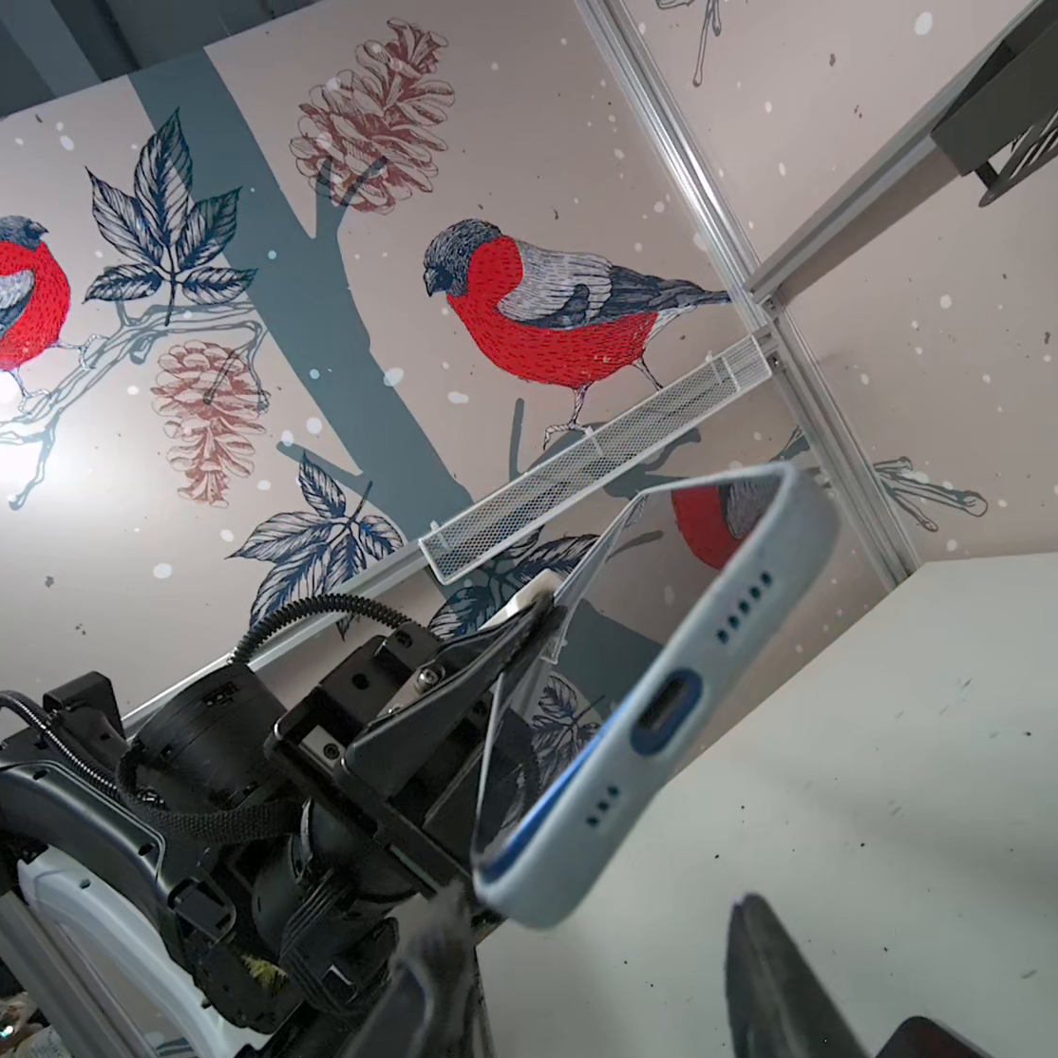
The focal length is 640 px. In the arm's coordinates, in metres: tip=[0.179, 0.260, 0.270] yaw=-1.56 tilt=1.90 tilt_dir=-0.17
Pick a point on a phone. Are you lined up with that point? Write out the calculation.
Phone: pixel (558, 804)
Going straight down, the gripper lands: below the image
Offset right in the image ≈ 0.007 m
Offset up in the image ≈ -0.010 m (measured parallel to the ground, though from here the point appears above the landing spot)
Image right, in the arm's axes = (cos(yaw), sin(yaw)) = (cos(-1.56), sin(-1.56)) = (0.011, -1.000)
Image up, in the arm's axes = (-sin(yaw), cos(yaw)) = (1.000, 0.011)
Move = offset right · image right + offset up · image up = 0.007 · (0.011, -1.000) + (-0.010) · (1.000, 0.011) = (-0.010, -0.007) m
Goal = tip + move = (0.179, 0.260) + (-0.010, -0.007) = (0.169, 0.253) m
Length of the move = √((-0.010)² + (-0.007)²) = 0.012 m
Lined up (within 0.02 m)? 0.012 < 0.02, so yes
